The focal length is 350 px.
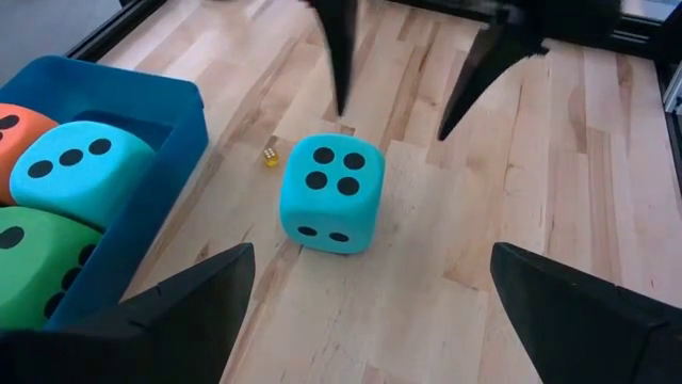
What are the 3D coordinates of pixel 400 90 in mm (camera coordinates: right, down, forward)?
(72, -135, 445)

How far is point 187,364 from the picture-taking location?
0.070 metres

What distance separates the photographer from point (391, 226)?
1.123 feet

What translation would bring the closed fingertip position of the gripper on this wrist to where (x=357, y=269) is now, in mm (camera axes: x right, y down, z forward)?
(2, 49, 209)

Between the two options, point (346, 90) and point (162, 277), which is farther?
point (162, 277)

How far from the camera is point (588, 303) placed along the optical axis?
0.070m

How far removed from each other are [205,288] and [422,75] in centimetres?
44.9

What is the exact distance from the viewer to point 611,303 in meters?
0.067

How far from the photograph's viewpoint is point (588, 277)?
0.261 ft

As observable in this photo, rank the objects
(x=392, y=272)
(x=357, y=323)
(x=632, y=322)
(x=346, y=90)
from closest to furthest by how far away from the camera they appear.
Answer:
1. (x=632, y=322)
2. (x=346, y=90)
3. (x=357, y=323)
4. (x=392, y=272)

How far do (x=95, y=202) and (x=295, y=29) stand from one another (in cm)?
36.9

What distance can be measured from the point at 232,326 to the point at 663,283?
1.324ft

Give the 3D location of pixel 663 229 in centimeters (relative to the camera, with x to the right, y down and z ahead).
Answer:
(32.7, 3.6, 35.0)

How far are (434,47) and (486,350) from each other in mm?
401

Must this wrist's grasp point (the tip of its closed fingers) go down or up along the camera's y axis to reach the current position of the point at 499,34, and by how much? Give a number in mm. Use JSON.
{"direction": "up", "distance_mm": 105}

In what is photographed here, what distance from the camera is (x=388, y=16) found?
530mm

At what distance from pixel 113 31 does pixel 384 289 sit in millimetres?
494

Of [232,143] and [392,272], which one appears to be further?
[232,143]

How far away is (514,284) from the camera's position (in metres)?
0.095

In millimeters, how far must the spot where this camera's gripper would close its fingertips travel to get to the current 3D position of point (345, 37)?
145

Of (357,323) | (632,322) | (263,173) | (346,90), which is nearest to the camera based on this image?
(632,322)

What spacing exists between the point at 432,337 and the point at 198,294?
0.849 ft

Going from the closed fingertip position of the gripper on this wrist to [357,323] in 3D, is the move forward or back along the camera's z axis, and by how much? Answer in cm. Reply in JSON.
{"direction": "forward", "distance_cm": 18.4}

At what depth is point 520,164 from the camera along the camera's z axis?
0.389 meters

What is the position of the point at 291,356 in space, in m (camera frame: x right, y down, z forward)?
(-0.043, 0.131, 0.278)

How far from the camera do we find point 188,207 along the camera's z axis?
0.347m

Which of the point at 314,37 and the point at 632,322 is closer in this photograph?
the point at 632,322
